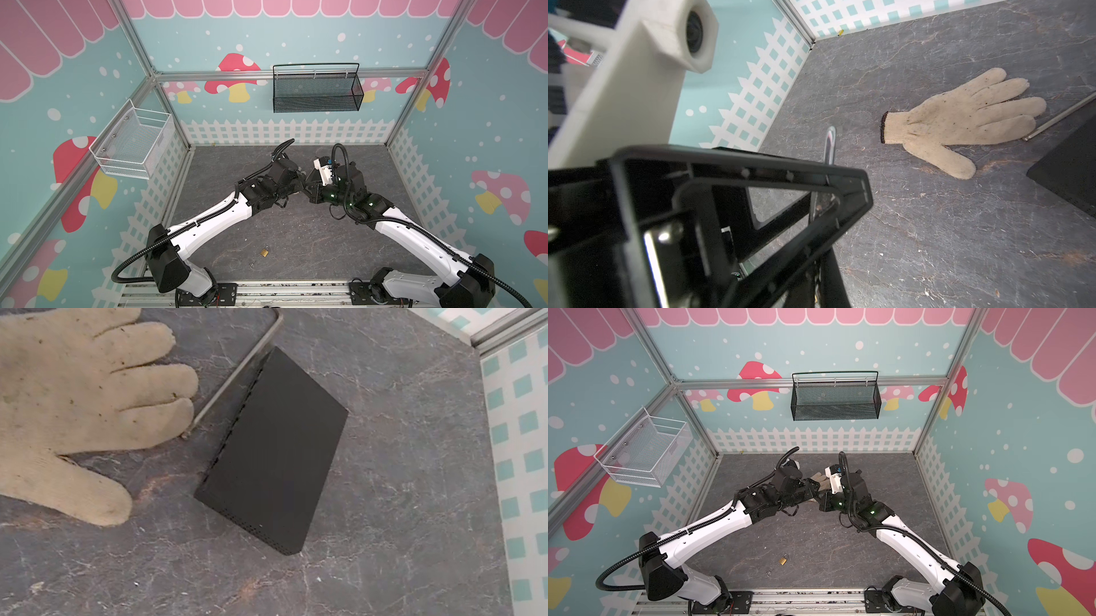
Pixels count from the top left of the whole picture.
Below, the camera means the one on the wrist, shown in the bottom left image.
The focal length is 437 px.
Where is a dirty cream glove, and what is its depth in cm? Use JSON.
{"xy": [14, 400], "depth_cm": 29.0}
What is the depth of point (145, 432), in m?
0.337
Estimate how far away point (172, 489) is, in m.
0.352
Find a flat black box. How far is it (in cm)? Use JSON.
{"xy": [274, 455], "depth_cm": 39.0}
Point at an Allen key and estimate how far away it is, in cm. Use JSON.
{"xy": [236, 372], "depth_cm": 40.8}
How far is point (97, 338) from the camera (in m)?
0.333
